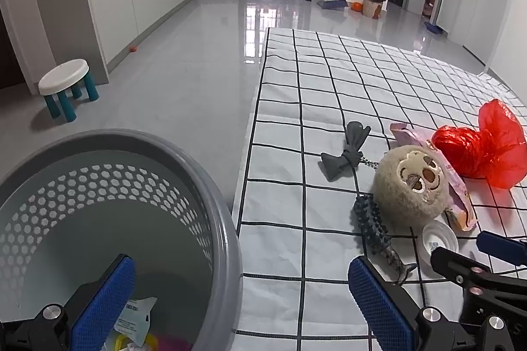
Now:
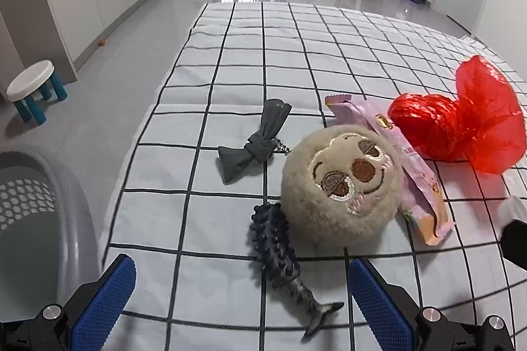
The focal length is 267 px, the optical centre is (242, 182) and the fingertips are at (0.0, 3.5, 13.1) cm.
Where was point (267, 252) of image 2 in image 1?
[371, 227]
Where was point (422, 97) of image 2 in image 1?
[456, 129]
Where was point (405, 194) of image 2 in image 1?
[448, 196]
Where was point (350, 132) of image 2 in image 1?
[416, 150]
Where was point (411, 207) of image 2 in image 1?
[451, 206]
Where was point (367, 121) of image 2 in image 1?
[421, 144]
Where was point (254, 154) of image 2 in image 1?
[350, 161]
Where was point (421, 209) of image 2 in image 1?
[458, 207]
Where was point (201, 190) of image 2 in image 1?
[312, 183]
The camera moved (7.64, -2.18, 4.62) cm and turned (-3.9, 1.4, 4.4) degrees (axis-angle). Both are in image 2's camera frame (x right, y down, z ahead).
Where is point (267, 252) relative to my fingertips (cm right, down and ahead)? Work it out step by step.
Match in image 1: (371, 227)
Lens distortion: too large to triangulate
Depth ≈ 13.0 cm
Right of the camera = (x - centre x) * depth / focal length = (267 - 242) * 13.0 / 267 = 1.2 cm
Down from the camera = (y - centre y) * depth / focal length = (252 - 182) * 13.0 / 267 = 3.4 cm
From the fingertips = (right, down, depth) - fingertips = (1.2, 3.4, 13.0) - (0.0, 3.5, 13.1) = (1.2, -0.1, -0.1) cm
Between the fingers? yes
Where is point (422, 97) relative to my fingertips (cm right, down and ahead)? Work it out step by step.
Match in image 1: (456, 129)
Lens distortion: too large to triangulate
Depth ≈ 16.6 cm
Right of the camera ≈ 14.0 cm
Down from the camera ≈ -6.7 cm
From the fingertips = (right, down, depth) - fingertips = (14.0, -6.7, 16.6) - (0.0, 3.5, 13.1) = (14.0, -10.2, 3.5) cm
Between the fingers? no
